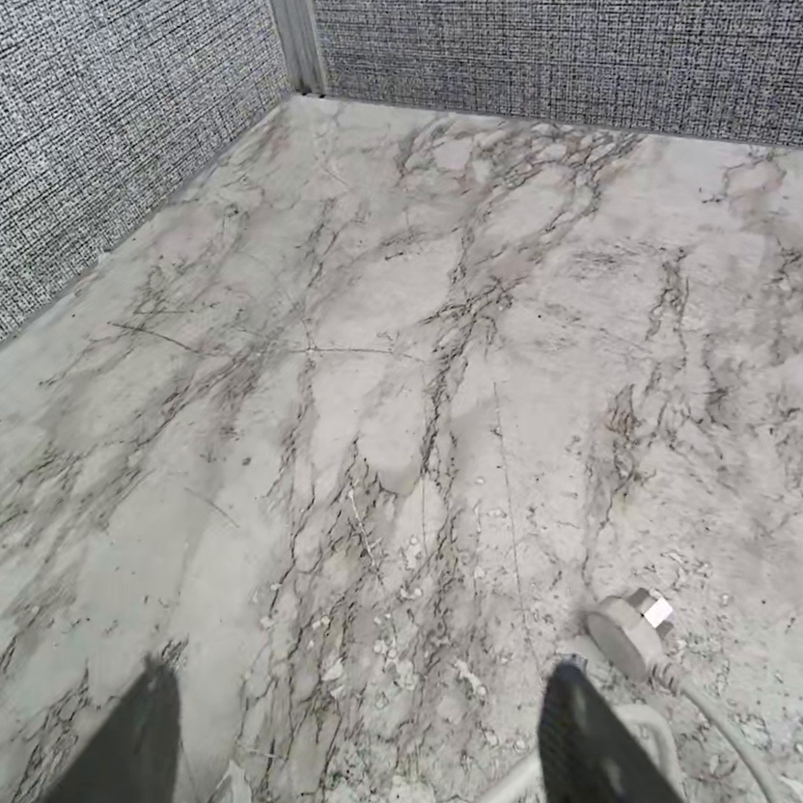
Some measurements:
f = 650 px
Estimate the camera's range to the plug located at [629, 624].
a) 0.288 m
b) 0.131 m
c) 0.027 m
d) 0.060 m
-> a)
